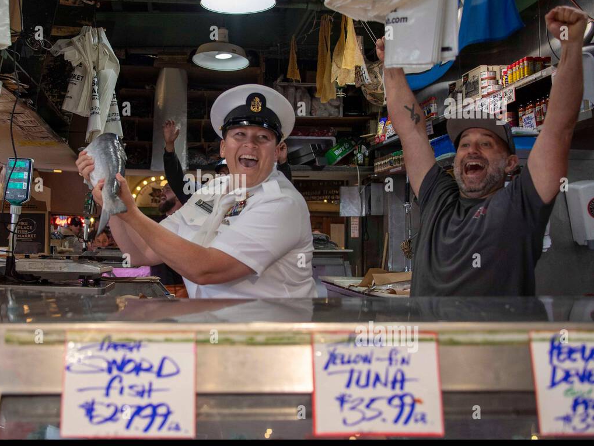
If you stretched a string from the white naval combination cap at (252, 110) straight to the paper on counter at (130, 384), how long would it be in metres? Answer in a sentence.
The direct distance between the white naval combination cap at (252, 110) and the paper on counter at (130, 384) works out to 1.34 meters.
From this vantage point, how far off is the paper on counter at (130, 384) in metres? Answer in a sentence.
The paper on counter at (130, 384) appears at a camera distance of 1.41 meters.
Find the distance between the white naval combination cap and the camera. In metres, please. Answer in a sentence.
From the lens, the white naval combination cap is about 2.53 meters away.
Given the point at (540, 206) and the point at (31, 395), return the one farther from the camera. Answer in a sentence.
As for the point at (540, 206) and the point at (31, 395), the farther away is the point at (540, 206).
